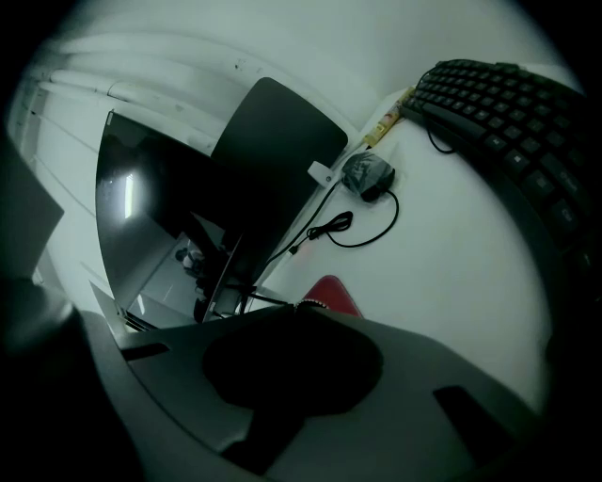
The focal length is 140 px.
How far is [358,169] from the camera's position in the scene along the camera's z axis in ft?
0.530

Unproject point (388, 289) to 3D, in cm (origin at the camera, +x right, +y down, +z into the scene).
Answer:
(8.1, 4.8, 11.3)

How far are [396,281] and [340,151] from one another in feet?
0.983

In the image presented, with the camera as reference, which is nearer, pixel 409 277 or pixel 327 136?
pixel 409 277

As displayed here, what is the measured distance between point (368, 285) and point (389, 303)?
0.030m

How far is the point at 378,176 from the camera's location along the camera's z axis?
0.143m

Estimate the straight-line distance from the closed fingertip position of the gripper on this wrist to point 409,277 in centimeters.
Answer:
10.3

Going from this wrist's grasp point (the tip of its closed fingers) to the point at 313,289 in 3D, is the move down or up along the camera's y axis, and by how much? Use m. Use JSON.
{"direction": "down", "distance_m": 0.023}

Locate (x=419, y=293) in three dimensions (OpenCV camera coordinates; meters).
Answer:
(0.094, 0.044, 0.088)

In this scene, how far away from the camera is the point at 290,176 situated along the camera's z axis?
0.302 metres

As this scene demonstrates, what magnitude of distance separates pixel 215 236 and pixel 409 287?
269mm

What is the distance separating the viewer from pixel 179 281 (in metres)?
0.256

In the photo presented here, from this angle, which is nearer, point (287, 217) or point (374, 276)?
point (374, 276)

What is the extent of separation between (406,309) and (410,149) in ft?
0.648

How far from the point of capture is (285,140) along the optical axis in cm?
26.4

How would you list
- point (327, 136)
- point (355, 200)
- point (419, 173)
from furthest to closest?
point (327, 136)
point (355, 200)
point (419, 173)

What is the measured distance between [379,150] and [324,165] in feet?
0.419

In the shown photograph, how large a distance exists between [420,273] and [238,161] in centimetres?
34.1

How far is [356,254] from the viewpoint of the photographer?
0.164 meters

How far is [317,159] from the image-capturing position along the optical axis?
29.5cm

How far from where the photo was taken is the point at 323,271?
0.203 m

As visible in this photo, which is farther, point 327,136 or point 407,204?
point 327,136

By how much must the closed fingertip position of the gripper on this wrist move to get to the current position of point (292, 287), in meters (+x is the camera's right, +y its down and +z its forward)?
(-0.006, 0.040, 0.149)

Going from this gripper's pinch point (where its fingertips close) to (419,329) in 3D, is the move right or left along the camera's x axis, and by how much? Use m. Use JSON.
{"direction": "right", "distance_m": 0.095}

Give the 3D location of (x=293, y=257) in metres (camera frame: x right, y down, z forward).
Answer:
(-0.014, 0.044, 0.308)

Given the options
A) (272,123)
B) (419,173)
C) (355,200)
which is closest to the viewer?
(419,173)

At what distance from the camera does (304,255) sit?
0.885ft
